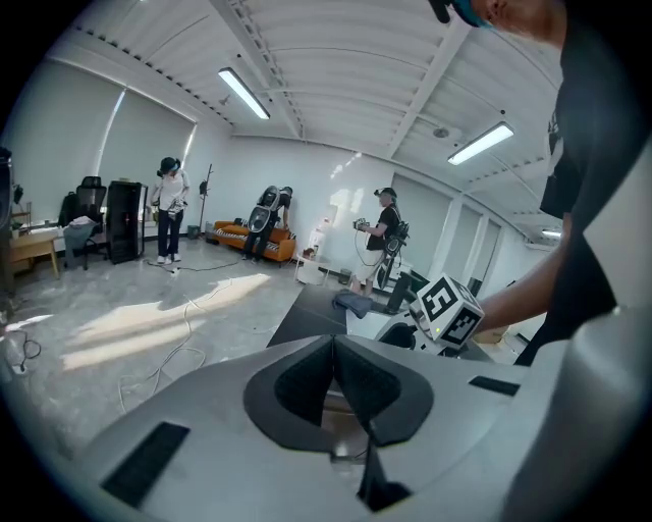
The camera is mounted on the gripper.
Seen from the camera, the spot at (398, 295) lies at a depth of 2 ft.
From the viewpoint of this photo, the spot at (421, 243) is 11 ft away.
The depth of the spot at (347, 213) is 10 ft.
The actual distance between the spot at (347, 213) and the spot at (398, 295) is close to 9 ft.
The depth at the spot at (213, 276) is 6 ft.
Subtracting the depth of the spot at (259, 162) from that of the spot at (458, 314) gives -9 ft.
